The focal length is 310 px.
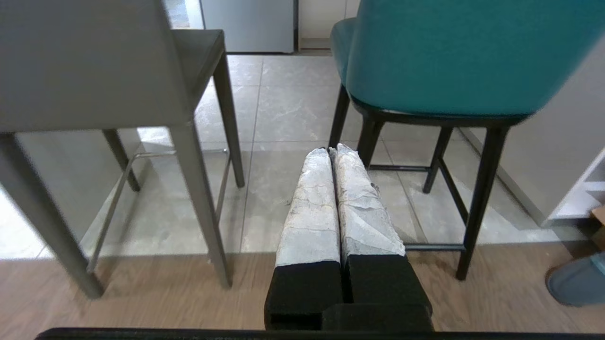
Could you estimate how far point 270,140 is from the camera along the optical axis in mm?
1403

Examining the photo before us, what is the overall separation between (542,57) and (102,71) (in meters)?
0.64

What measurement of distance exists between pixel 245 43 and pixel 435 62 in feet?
6.39

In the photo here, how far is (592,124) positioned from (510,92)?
0.51m

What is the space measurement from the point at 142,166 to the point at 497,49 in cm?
122.1

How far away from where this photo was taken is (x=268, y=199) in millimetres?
1118

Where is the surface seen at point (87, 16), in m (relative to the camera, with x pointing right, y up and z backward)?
(-0.272, 0.199, -0.384)

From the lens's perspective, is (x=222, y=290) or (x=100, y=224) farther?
(x=100, y=224)

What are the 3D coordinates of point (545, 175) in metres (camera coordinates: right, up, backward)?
(0.746, -0.005, -0.933)

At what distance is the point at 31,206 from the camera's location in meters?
0.59

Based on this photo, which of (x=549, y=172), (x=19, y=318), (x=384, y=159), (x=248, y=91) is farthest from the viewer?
(x=248, y=91)

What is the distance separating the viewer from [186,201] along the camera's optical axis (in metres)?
1.09

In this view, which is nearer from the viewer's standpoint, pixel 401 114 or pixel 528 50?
pixel 528 50

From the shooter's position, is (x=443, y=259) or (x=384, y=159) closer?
(x=443, y=259)

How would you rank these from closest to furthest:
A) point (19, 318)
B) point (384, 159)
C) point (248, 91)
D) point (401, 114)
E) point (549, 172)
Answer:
point (401, 114) < point (19, 318) < point (549, 172) < point (384, 159) < point (248, 91)

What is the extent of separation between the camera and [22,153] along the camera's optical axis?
54.7 centimetres

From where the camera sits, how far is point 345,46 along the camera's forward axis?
0.64 metres

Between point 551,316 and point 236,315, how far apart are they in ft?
2.75

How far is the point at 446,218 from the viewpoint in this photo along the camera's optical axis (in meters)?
1.06

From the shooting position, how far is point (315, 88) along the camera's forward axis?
1813mm

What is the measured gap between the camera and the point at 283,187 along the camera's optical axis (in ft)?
3.82

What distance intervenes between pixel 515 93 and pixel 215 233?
0.64 m

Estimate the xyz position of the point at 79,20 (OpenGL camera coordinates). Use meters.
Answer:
(-0.284, 0.196, -0.386)
